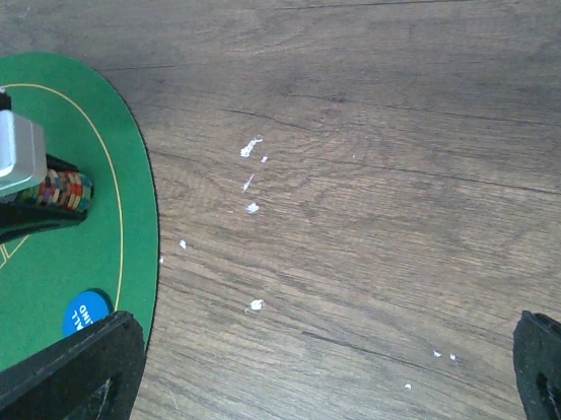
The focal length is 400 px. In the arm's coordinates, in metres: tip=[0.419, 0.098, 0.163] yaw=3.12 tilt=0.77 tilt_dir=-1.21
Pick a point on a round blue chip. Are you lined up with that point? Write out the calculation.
Round blue chip: pixel (88, 307)
Spot straight below the gripper: (415, 316)
Error right in the image ≈ -0.252 m
Error up in the image ≈ 0.002 m
Image right, in the arm's axes = (cos(yaw), sin(yaw)) = (cos(3.12), sin(3.12)) = (-1.000, 0.022)
Image up, in the arm's axes = (-sin(yaw), cos(yaw)) = (-0.022, -1.000)
Move = error right × image right + error up × image up = -0.252 × (-1.000, 0.022) + 0.002 × (-0.022, -1.000) = (0.252, -0.008) m
Target = tip + move = (0.419, 0.098) + (0.252, -0.008) = (0.671, 0.090) m
Length of the move = √(0.252² + (-0.008)²) = 0.252 m
Lined up (within 0.02 m)? 0.252 ≥ 0.02, so no
